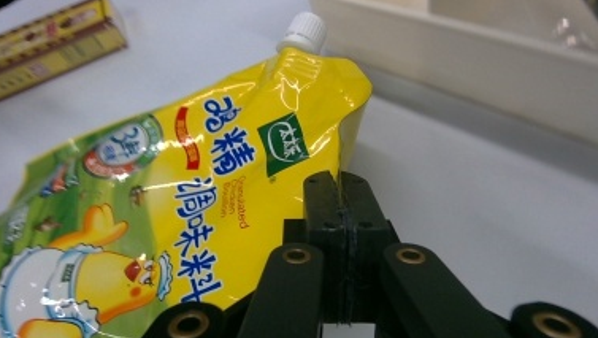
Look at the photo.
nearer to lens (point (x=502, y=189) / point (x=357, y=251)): point (x=357, y=251)
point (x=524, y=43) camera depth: 137 mm
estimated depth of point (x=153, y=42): 289 mm
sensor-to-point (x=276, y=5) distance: 283 mm
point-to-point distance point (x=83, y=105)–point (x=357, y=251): 260 mm
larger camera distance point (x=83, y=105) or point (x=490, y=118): point (x=83, y=105)
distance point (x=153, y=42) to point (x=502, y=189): 278 mm
